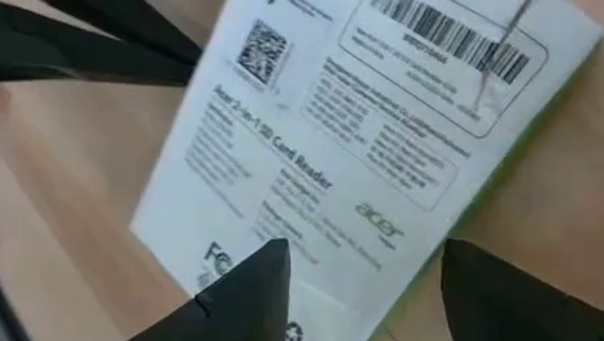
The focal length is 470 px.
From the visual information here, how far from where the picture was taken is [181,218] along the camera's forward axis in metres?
0.148

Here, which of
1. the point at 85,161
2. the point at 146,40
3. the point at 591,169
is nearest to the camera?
the point at 591,169

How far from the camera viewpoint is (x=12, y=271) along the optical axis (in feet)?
0.908

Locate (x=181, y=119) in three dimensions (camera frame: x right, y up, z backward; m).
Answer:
(-0.037, 0.016, -0.147)

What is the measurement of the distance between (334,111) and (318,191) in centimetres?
2.1

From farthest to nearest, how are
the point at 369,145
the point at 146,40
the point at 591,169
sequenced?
the point at 146,40, the point at 369,145, the point at 591,169

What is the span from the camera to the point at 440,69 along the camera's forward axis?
10.3 centimetres

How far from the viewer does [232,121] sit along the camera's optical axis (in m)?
0.136

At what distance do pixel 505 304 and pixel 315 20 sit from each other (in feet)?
0.270

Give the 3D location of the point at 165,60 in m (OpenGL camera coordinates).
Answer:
(-0.040, 0.032, -0.141)

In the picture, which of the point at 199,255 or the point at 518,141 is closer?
the point at 518,141

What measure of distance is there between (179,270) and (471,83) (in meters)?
0.104

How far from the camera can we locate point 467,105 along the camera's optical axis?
0.327 feet

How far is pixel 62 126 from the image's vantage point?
234 mm

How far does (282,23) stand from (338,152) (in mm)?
39

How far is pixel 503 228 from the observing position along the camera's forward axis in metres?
0.101

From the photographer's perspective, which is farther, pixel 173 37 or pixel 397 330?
pixel 173 37

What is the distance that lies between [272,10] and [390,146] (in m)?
0.051

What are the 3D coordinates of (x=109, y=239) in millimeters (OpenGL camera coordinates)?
(-85, -31, -210)

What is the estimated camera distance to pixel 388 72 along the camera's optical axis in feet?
0.360

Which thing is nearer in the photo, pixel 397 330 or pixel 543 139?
pixel 543 139

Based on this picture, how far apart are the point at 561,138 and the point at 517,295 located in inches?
1.53

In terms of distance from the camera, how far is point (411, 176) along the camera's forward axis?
0.107 m
